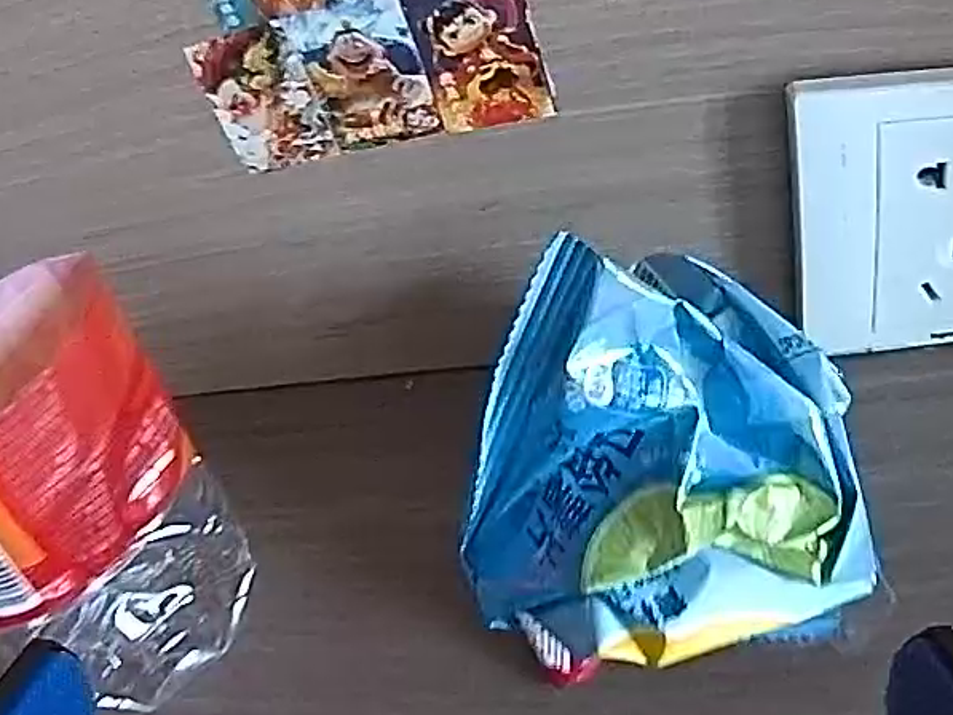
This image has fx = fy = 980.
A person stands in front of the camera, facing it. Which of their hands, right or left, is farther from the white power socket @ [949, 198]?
right
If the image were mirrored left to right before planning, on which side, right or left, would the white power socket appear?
left
